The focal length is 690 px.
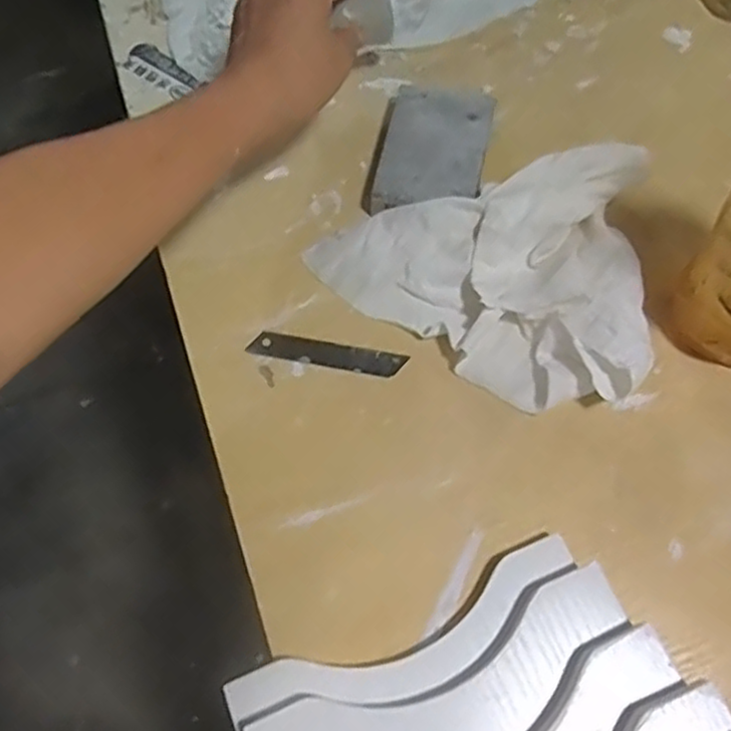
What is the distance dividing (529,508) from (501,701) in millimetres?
106

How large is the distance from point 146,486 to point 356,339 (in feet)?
3.468

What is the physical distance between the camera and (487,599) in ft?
1.193

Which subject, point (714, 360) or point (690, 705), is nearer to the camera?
point (690, 705)

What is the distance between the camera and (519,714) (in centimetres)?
32.7

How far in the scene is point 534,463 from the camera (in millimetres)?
408

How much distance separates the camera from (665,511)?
15.57 inches

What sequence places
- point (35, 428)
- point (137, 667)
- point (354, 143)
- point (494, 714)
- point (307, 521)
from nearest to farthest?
1. point (494, 714)
2. point (307, 521)
3. point (354, 143)
4. point (137, 667)
5. point (35, 428)

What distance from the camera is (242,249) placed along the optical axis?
1.551ft

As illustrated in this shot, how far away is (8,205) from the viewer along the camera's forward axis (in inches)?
11.24

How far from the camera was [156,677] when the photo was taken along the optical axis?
1.238 meters

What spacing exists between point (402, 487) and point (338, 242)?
0.560 ft

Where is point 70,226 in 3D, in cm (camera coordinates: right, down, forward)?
(-13.1, -6.2, 30.6)

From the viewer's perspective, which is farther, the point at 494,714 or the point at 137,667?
the point at 137,667

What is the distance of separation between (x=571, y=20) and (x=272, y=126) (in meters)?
0.290

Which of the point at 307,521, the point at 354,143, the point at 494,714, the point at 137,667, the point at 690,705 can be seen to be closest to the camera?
the point at 690,705

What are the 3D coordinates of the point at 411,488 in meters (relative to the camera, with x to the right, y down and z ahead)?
(0.027, 0.072, 0.403)

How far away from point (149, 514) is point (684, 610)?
45.53 inches

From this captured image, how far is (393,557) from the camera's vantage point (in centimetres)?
38.8

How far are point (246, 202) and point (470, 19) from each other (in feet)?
0.796

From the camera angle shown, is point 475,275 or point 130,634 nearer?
point 475,275

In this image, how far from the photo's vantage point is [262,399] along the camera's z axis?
0.430 meters

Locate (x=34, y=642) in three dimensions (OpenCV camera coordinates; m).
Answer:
(-0.613, 0.513, 1.280)
